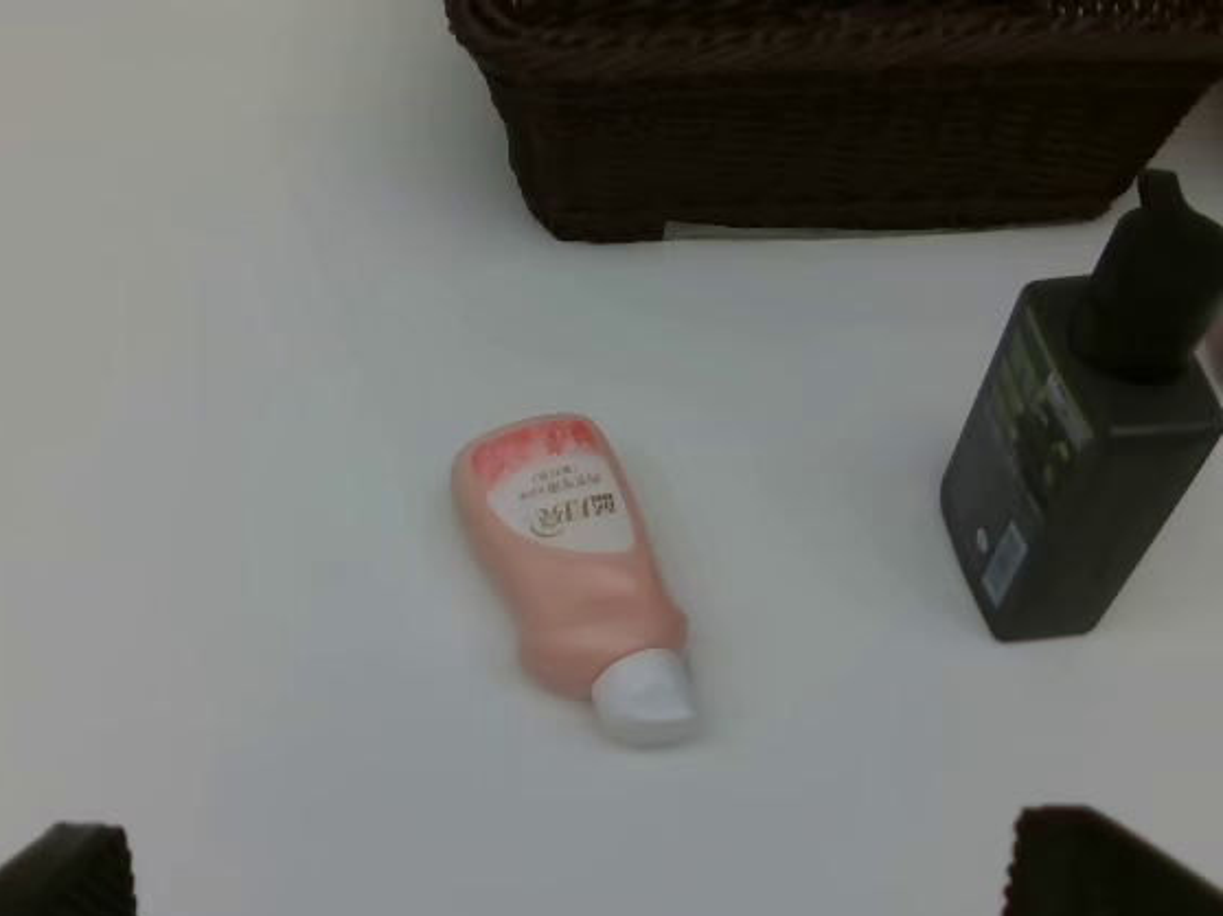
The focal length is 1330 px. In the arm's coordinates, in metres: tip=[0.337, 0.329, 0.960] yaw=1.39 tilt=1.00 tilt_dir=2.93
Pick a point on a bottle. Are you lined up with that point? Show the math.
Bottle: pixel (1094, 426)
Spot straight below the gripper: below the picture
Gap right in the picture: about 0.150 m
Gap up in the picture: about 0.172 m
Picture right, in the arm's axes = (cos(yaw), sin(yaw)) = (cos(1.39), sin(1.39)) = (0.180, 0.984)
Picture up, in the arm's axes = (-sin(yaw), cos(yaw)) = (-0.984, 0.180)
Move = gap right * picture right + gap up * picture up = 0.150 * (0.180, 0.984) + 0.172 * (-0.984, 0.180) = (-0.142, 0.179) m
New position = tip + move = (0.337, 0.329) + (-0.142, 0.179) = (0.195, 0.508) m
Length of the move = sqrt((-0.142)^2 + 0.179^2) = 0.228 m
Lined up (within 0.02 m)? 0.228 >= 0.02, so no
